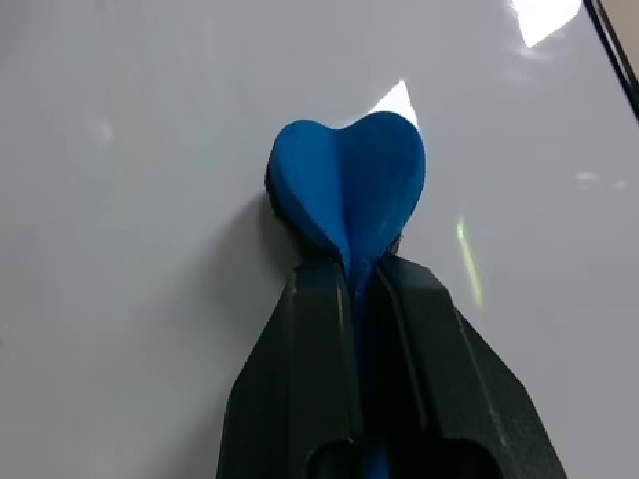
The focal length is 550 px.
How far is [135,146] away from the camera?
0.117 meters

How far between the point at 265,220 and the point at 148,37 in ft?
0.183

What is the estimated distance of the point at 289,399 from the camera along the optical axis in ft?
0.202

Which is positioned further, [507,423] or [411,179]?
[411,179]

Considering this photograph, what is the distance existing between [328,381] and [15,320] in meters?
0.069

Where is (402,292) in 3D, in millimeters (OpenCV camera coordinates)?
(12, 7, 77)

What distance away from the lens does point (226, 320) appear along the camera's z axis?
108 millimetres

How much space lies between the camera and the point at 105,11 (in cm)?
12.9

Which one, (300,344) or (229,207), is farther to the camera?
(229,207)

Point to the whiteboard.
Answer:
(108, 229)

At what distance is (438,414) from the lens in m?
0.062

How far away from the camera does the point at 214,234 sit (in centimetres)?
11.3

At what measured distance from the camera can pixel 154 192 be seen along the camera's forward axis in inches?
4.48

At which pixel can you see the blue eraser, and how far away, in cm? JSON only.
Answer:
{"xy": [350, 192], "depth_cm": 10.3}

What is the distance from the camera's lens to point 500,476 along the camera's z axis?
5.9 cm

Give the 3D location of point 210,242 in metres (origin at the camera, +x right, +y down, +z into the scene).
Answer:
(-0.023, 0.001, 0.112)
